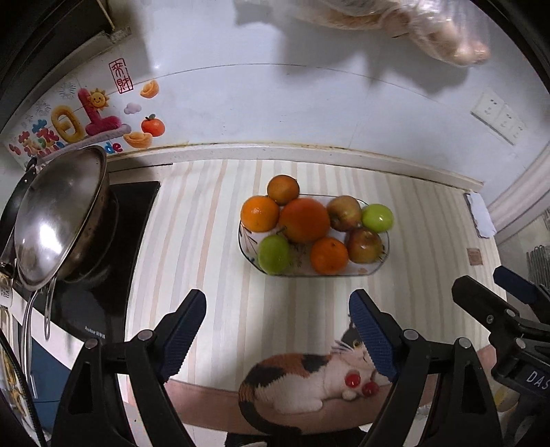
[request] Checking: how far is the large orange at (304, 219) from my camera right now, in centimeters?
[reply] I'd estimate 32.1 cm.
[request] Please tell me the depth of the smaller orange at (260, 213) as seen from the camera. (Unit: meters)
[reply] 0.330 m, roughly.
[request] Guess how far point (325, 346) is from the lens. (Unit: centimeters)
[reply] It's 30.4 cm away.
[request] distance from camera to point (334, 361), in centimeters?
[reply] Point (334, 361) sits about 29.1 cm away.
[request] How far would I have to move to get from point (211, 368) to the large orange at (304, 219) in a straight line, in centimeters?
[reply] Estimated: 28.7 cm.
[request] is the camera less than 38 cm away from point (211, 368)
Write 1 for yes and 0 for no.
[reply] 1
